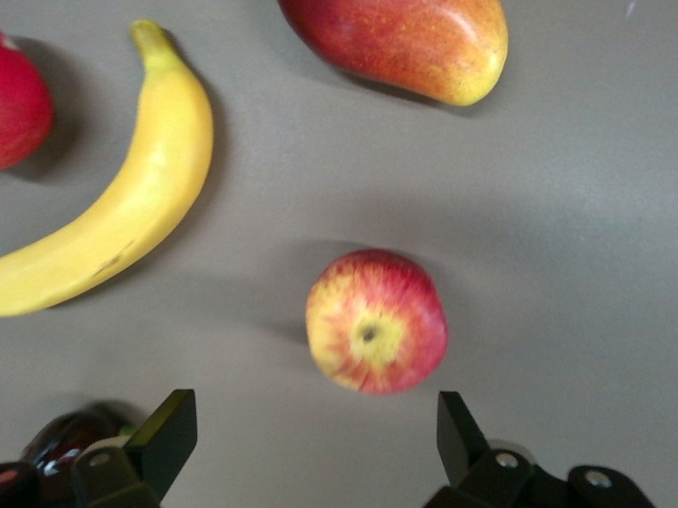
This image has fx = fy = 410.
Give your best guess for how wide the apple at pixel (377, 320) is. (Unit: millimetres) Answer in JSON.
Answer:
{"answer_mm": 65}
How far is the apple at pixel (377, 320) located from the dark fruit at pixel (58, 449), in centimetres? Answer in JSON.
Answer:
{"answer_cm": 19.8}
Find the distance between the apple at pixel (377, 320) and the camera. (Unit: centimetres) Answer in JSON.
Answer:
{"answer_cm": 19.2}
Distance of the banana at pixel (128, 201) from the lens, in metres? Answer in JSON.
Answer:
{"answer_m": 0.209}
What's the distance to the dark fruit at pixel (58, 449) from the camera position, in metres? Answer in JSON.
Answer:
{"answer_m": 0.231}
